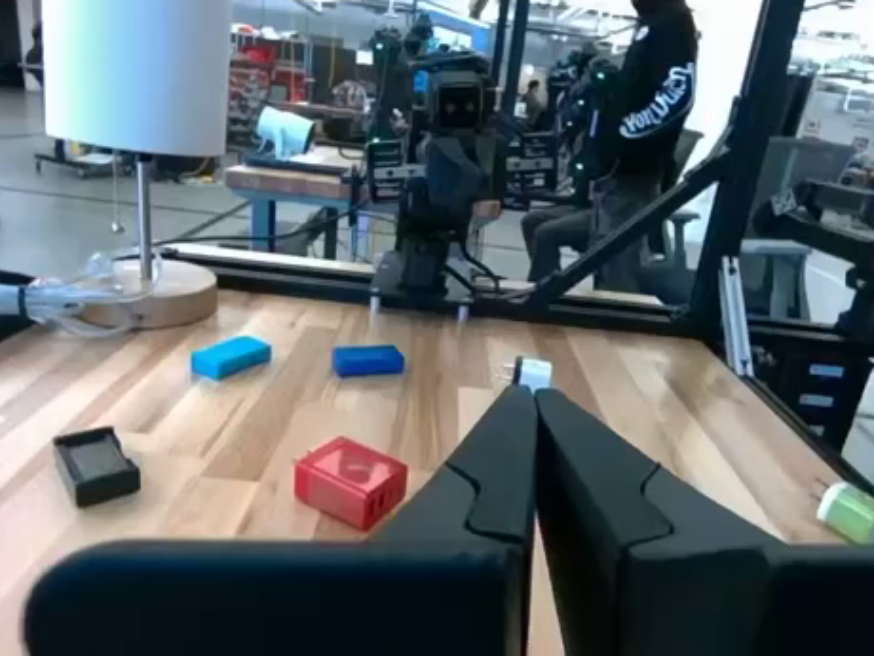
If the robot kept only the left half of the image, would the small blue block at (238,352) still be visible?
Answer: yes
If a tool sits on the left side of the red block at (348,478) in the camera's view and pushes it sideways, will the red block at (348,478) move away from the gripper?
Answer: no
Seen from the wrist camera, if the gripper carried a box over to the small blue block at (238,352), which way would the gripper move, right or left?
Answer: left
